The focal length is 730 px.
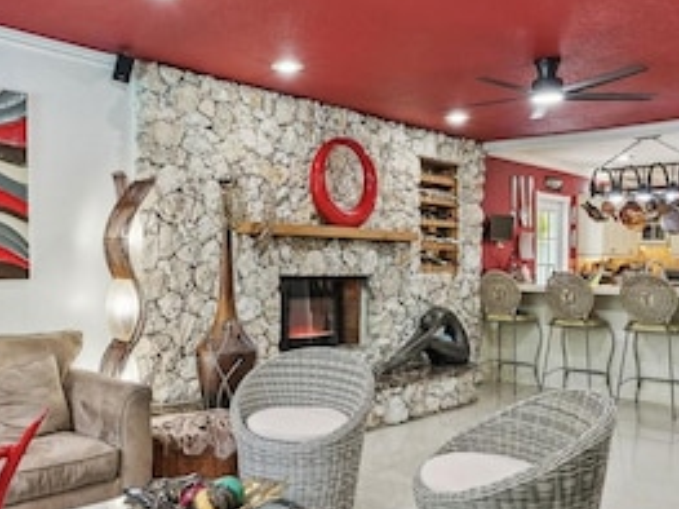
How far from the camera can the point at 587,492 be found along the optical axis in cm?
247

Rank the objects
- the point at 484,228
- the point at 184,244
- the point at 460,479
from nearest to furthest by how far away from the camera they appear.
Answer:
the point at 460,479, the point at 184,244, the point at 484,228

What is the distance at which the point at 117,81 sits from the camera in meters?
4.34

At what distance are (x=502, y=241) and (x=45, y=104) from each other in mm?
5416

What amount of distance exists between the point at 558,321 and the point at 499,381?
104 centimetres

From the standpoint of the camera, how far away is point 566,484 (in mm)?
2399

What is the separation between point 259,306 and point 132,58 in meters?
1.88

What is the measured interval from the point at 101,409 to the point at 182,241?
5.19ft

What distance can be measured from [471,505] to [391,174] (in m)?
4.26

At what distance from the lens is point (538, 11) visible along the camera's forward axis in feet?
12.2

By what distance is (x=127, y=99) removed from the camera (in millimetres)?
4418

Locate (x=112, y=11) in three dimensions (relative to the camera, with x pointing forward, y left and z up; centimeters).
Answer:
(357, 114, 120)

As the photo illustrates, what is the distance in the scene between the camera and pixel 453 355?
655 cm

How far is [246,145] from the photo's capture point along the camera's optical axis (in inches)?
200

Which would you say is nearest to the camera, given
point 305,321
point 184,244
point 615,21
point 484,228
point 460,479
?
point 460,479

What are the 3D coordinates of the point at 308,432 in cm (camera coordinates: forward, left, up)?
(339, 16, -83)

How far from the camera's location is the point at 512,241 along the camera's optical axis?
27.5ft

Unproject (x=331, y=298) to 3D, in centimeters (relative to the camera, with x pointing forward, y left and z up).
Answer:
(602, 9, -37)

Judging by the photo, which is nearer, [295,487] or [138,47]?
[295,487]

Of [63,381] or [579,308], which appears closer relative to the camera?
[63,381]

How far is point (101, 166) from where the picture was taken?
4.27 meters

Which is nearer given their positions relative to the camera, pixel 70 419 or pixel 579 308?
pixel 70 419

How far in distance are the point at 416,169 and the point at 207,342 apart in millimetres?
2989
